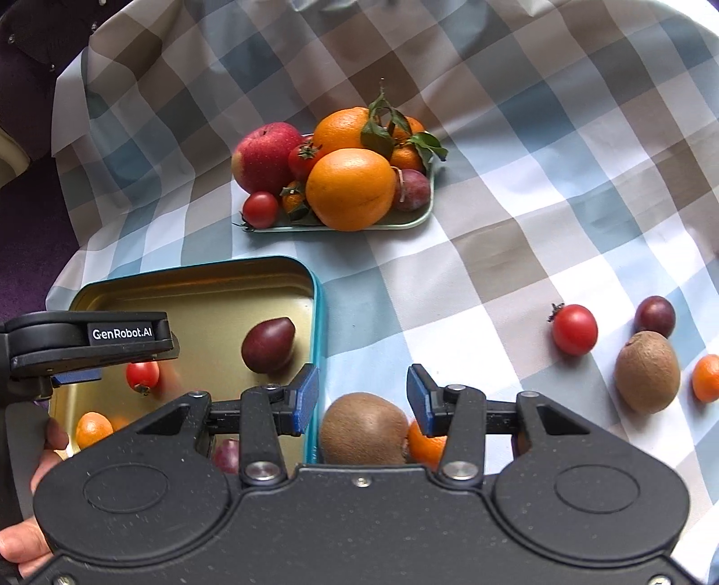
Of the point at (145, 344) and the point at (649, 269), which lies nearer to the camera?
the point at (145, 344)
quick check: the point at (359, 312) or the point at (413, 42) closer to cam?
the point at (359, 312)
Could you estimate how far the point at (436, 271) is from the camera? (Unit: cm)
24.3 cm
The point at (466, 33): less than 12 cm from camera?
no
